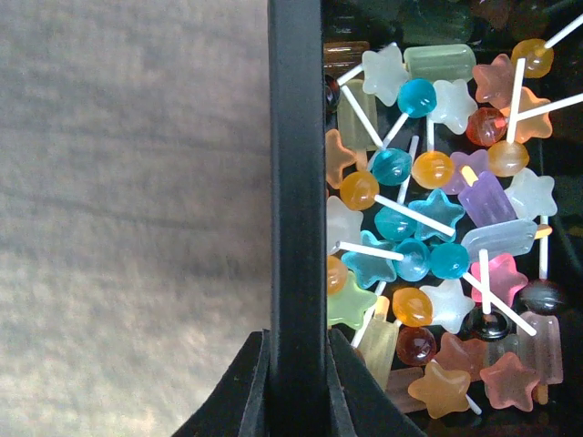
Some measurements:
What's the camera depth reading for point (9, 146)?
136 millimeters
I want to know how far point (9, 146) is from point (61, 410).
103 millimeters
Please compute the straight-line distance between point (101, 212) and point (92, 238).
10 millimeters
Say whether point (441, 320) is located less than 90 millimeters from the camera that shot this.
No
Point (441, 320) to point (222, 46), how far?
135 millimeters
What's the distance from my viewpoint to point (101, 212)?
138 millimeters
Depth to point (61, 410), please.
135 millimeters
